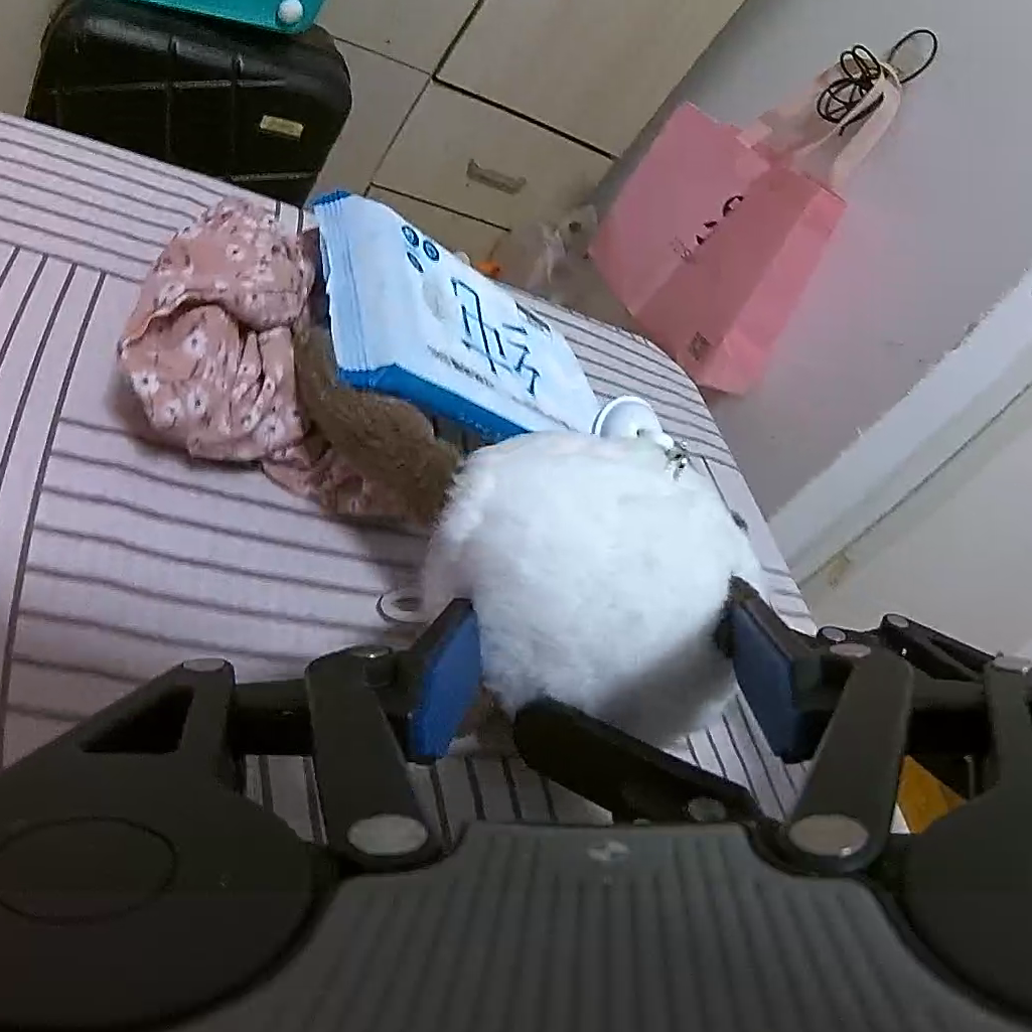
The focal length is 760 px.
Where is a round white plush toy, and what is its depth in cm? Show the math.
Location: (590, 554)
Opposite edges: (430, 546), (723, 606)
Apparent span = √((723 − 430)² + (606 − 546)²) = 299 px
True span ≈ 6.4 cm
Distance from the camera = focal length × true span ÷ apparent span = 760 × 6.4 ÷ 299 = 16.3 cm
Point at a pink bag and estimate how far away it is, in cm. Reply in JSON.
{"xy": [713, 241], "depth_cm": 85.4}
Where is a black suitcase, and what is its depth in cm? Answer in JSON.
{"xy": [243, 105], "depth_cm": 64.8}
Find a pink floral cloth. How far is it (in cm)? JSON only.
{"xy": [203, 349], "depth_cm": 15.2}
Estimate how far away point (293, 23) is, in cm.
65.1
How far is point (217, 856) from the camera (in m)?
0.051
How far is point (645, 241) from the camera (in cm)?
93.1
